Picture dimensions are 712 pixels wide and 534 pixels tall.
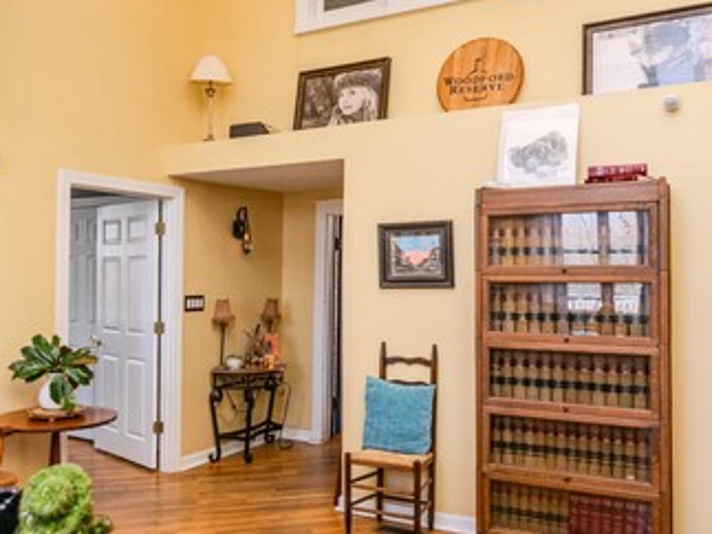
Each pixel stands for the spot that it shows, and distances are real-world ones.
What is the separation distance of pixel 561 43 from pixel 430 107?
0.94 meters

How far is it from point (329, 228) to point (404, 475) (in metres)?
2.53

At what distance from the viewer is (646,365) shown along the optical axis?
369 cm

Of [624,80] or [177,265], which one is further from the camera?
[177,265]

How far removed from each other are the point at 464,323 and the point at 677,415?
3.86ft

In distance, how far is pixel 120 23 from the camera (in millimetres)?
4999

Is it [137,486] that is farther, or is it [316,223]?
[316,223]

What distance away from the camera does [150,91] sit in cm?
530

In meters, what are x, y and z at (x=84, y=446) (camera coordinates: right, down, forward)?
(-2.25, 1.47, 6.24)

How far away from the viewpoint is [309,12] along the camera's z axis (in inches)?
216

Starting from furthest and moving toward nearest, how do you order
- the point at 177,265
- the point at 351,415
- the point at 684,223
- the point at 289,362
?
the point at 289,362
the point at 177,265
the point at 351,415
the point at 684,223

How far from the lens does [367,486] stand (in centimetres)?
465

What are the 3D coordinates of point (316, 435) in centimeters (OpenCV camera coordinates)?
(-35, 142, 650)

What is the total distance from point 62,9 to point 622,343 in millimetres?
3809

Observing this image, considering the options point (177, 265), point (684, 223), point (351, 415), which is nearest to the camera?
point (684, 223)

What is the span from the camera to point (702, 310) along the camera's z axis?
12.4 ft

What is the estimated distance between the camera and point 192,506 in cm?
478

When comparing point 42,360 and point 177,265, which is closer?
point 42,360

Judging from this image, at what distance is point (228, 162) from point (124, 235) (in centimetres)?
120

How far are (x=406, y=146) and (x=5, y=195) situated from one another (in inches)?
94.0

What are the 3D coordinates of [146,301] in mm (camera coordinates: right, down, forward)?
(-1591, 251, 5644)

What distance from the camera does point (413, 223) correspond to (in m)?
4.45

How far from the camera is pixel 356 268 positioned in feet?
15.4
